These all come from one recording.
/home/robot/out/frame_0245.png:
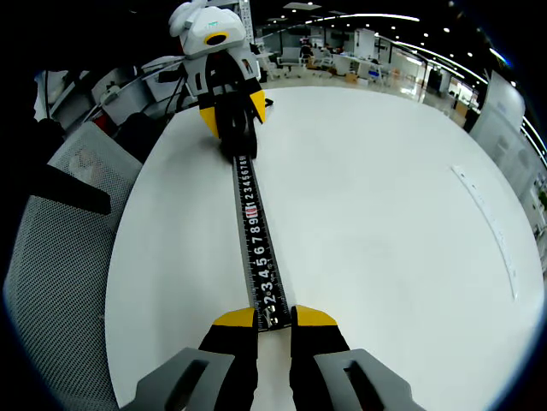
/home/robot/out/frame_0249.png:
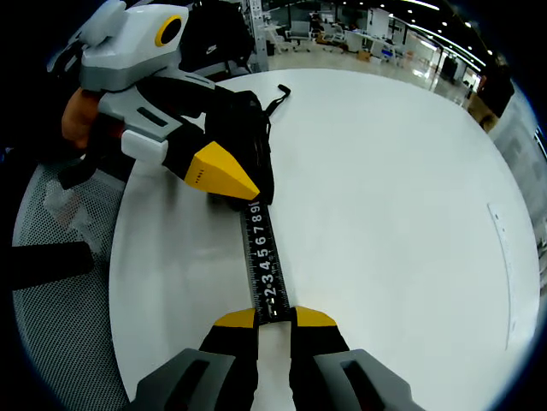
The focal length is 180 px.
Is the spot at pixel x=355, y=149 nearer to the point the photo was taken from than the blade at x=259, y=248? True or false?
false

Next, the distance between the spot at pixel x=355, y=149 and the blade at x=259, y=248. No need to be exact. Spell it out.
six inches

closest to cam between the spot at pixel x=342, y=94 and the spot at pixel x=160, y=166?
the spot at pixel x=160, y=166

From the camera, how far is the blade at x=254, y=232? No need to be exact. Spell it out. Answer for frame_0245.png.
six inches

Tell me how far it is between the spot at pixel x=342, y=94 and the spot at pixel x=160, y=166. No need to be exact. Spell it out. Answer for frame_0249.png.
thirteen inches

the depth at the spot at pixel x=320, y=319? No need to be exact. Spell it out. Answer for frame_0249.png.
three inches

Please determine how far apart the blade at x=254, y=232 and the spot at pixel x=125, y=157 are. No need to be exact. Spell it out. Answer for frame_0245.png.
thirteen inches

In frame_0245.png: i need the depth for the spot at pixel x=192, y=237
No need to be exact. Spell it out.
seven inches

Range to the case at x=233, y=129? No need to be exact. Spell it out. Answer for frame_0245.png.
eight inches

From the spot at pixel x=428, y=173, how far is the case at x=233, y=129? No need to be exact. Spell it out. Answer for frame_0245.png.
twelve inches

